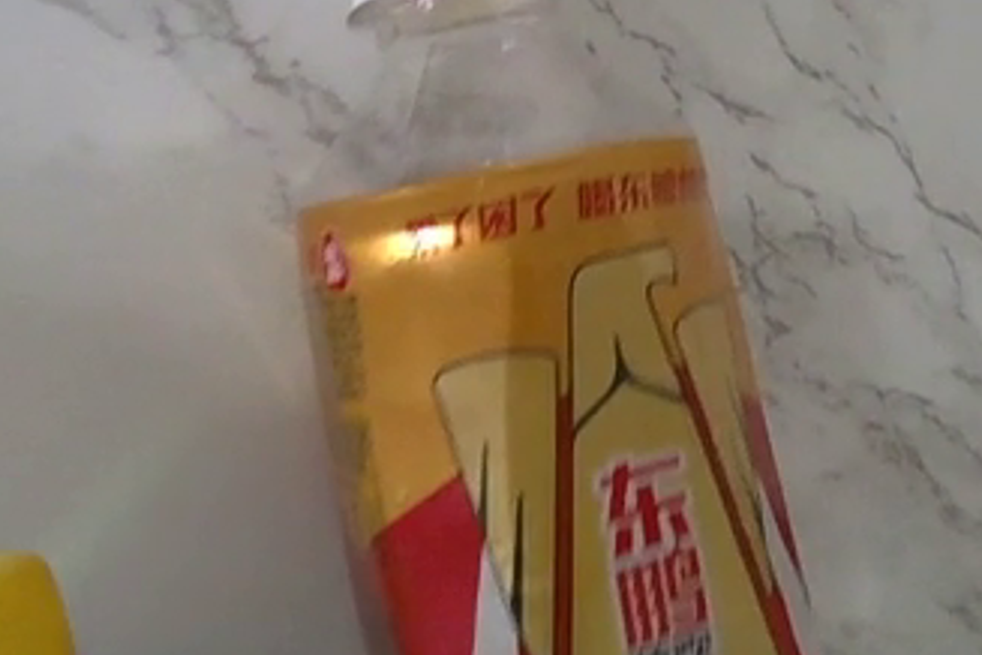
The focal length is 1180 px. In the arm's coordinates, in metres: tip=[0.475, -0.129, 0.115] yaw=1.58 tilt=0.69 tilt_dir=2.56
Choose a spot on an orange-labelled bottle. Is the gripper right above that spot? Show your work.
Orange-labelled bottle: pixel (569, 563)
Going straight down, the gripper lands at: (402, 516)
Gap right in the picture ~ 0.017 m
Gap up in the picture ~ -0.004 m
Picture right, in the arm's axes = (cos(yaw), sin(yaw)) = (cos(1.58), sin(1.58)) = (-0.009, 1.000)
Picture up, in the arm's axes = (-sin(yaw), cos(yaw)) = (-1.000, -0.009)
Move = gap right * picture right + gap up * picture up = 0.017 * (-0.009, 1.000) + (-0.004) * (-1.000, -0.009) = (0.004, 0.017) m
New position = tip + move = (0.475, -0.129) + (0.004, 0.017) = (0.479, -0.112) m
Length of the move = sqrt(0.004**2 + 0.017**2) = 0.017 m
Lined up (within 0.02 m)? 0.017 < 0.02, so yes
